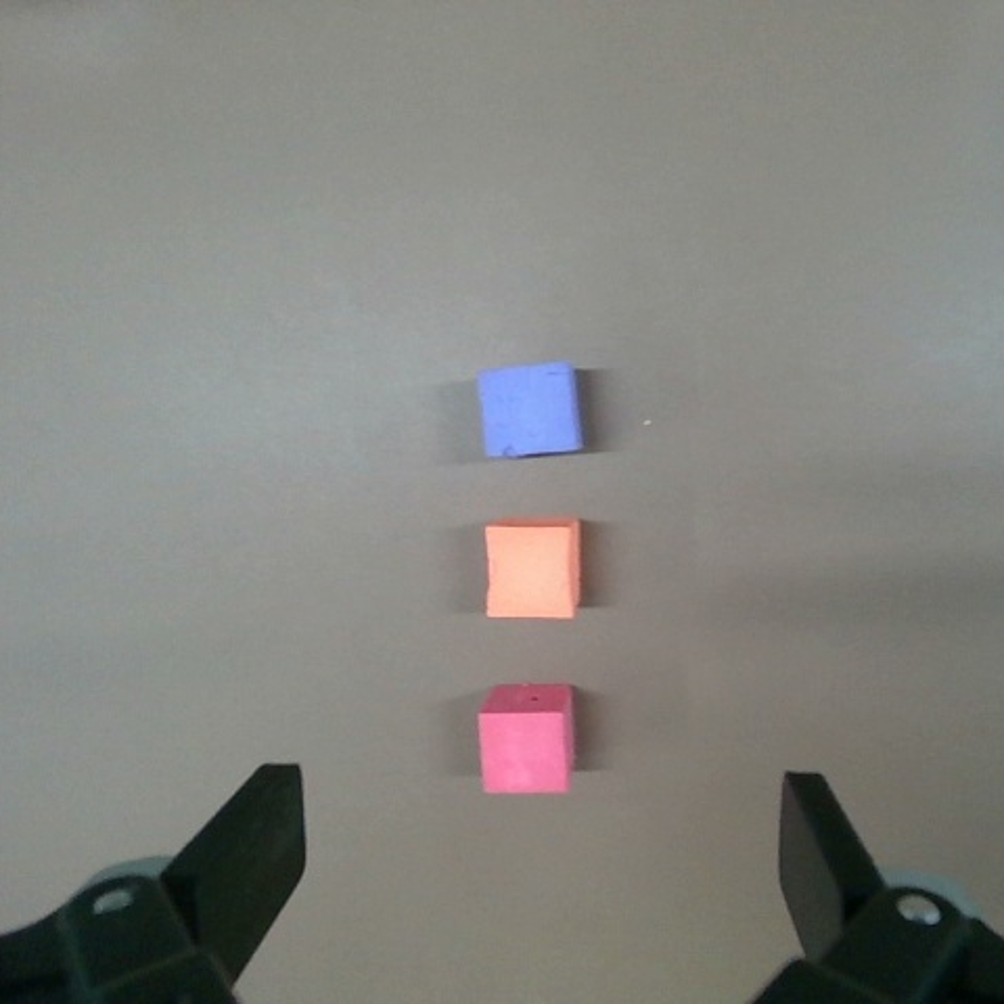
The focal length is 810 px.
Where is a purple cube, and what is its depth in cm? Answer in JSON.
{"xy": [530, 411], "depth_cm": 53.9}
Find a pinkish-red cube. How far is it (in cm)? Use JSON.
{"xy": [528, 741], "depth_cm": 56.6}
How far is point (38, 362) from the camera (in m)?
0.613
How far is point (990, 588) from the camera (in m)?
0.591
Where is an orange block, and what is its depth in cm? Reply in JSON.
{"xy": [530, 572], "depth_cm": 55.0}
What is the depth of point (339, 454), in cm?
60.9
